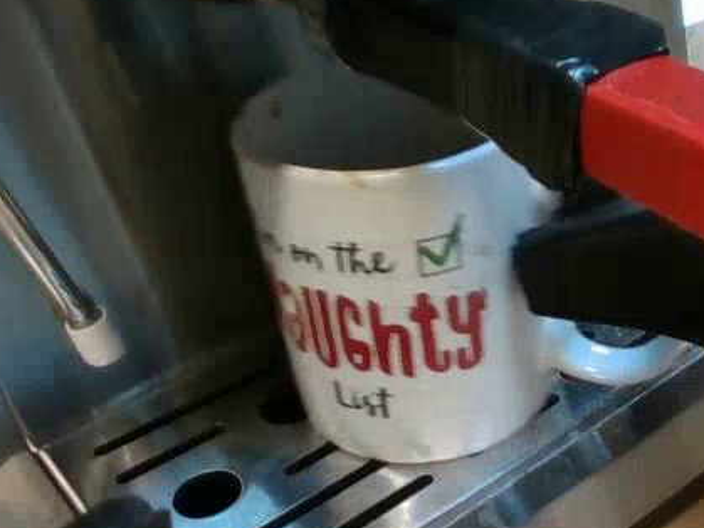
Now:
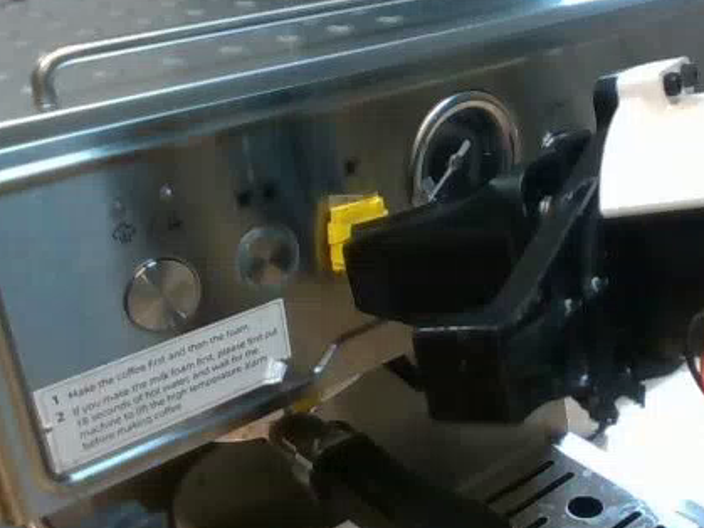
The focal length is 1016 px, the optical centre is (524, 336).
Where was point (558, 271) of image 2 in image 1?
out of view
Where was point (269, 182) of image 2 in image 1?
out of view
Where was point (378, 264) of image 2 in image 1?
out of view
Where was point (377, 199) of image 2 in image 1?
out of view
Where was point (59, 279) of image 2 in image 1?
out of view
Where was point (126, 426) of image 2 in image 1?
out of view
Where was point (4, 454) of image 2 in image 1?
out of view
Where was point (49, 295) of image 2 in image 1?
out of view
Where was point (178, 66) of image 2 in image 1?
out of view
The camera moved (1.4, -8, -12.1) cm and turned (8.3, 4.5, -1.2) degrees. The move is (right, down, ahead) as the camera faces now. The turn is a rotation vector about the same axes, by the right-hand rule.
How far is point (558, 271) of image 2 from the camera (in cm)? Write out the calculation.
Match in image 1: out of view, so can't triangulate
Depth ≈ 22.2 cm
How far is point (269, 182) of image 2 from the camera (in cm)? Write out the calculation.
Match in image 1: out of view, so can't triangulate
Depth ≈ 27.2 cm
